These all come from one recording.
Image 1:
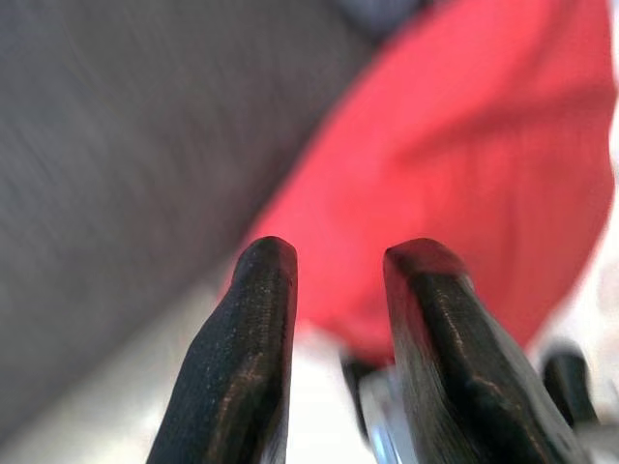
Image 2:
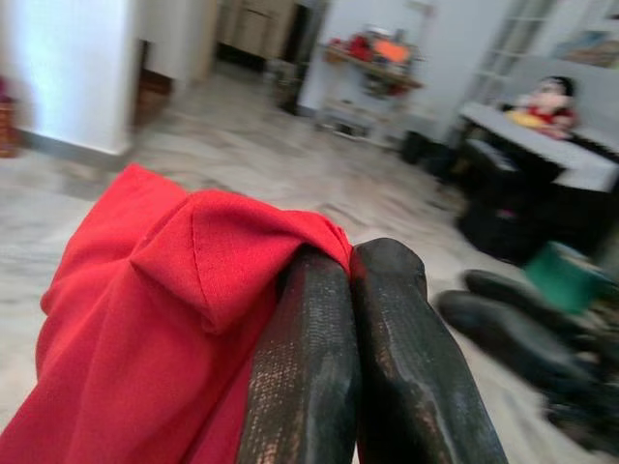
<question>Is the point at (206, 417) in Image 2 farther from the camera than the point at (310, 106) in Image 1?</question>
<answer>No</answer>
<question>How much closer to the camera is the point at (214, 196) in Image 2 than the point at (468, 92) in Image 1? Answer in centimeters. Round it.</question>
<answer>14</answer>
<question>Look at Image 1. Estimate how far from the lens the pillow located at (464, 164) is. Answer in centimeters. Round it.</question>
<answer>24</answer>
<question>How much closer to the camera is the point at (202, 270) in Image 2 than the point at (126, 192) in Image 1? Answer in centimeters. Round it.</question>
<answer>19</answer>
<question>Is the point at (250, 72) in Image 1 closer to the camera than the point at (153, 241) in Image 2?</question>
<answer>No</answer>
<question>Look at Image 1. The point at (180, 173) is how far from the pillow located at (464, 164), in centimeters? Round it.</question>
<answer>19</answer>
